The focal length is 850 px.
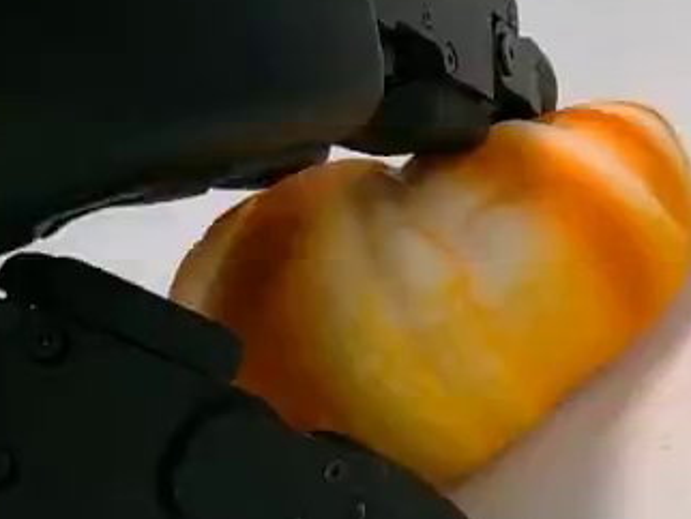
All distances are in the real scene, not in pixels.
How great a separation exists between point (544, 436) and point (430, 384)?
30 mm

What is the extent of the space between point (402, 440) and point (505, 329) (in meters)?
0.025

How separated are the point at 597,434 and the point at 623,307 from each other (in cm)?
2.3

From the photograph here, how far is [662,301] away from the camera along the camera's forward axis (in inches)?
5.86

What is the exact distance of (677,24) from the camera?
0.808ft

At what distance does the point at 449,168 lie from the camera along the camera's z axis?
0.144 m

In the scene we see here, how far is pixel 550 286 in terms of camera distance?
14.0 cm

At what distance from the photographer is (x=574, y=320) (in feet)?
0.466

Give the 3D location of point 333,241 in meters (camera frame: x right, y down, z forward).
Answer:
(-0.002, -0.003, 0.139)

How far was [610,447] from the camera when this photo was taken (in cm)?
14.3

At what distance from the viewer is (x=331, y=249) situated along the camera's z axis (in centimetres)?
13.8

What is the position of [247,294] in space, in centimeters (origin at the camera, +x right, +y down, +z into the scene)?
(-1.6, 0.6, 14.0)

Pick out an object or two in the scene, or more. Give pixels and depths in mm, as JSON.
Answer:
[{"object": "orange-and-white striped bread roll", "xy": [449, 307], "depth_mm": 136}]

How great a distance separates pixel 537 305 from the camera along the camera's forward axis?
5.49 inches
